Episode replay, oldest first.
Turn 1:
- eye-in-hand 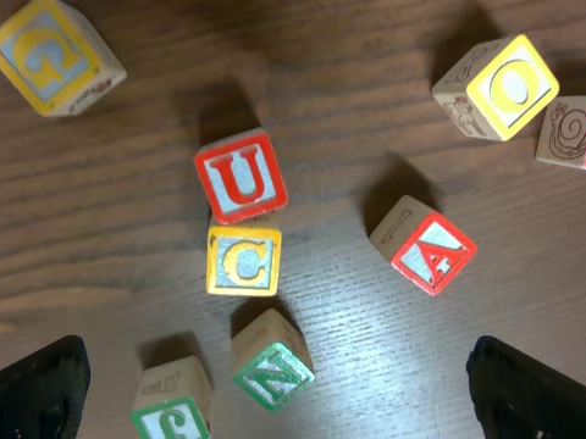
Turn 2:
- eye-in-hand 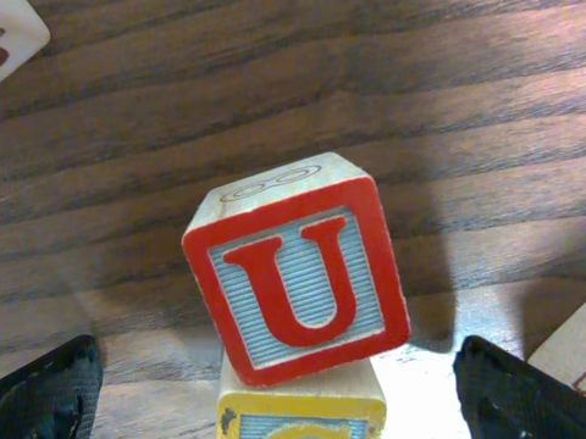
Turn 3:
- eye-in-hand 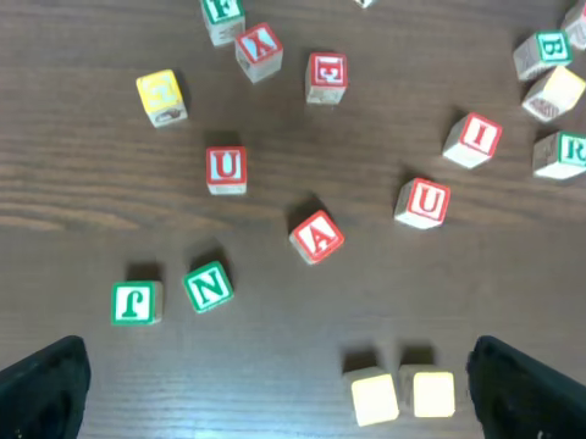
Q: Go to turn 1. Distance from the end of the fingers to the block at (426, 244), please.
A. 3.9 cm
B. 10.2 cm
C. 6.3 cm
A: B
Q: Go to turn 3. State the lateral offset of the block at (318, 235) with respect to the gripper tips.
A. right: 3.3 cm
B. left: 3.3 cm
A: A
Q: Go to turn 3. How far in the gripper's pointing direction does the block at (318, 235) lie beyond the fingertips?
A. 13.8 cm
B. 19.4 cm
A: B
